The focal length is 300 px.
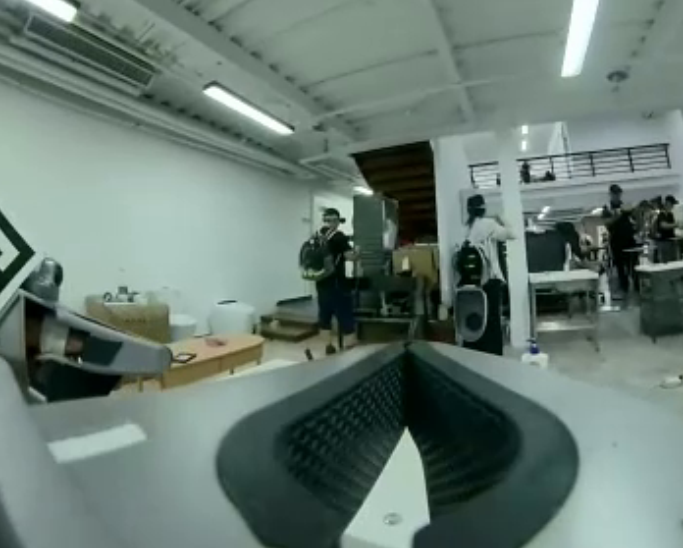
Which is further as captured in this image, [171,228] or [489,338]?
[171,228]

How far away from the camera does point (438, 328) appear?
10.926ft

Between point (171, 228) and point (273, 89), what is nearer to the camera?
point (273, 89)

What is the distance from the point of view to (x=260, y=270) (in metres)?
4.571

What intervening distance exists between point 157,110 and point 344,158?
2.725 m

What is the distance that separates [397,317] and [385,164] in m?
2.281

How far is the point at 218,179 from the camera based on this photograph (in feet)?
12.736

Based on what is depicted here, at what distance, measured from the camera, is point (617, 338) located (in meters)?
2.319

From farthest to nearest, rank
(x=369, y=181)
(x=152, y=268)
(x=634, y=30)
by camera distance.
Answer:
(x=369, y=181) > (x=152, y=268) > (x=634, y=30)

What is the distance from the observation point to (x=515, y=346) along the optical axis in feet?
9.300

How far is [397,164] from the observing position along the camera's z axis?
416.7 cm

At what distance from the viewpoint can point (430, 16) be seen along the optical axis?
1.413 m

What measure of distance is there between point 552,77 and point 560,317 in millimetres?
2619

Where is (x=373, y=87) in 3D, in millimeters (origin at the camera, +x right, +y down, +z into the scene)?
(267, -1894, 2642)

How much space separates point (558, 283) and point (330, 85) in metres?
3.107

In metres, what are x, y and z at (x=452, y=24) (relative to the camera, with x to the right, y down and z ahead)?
(0.762, -1.849, 1.601)

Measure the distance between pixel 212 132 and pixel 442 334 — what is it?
3.669 metres

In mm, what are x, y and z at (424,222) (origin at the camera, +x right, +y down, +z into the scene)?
(1335, -801, 4623)

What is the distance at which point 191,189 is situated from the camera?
358.3cm

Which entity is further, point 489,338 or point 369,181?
point 369,181

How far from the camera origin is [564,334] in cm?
285.6

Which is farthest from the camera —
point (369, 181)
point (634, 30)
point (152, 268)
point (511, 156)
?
point (369, 181)

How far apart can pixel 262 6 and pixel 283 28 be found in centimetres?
26.9
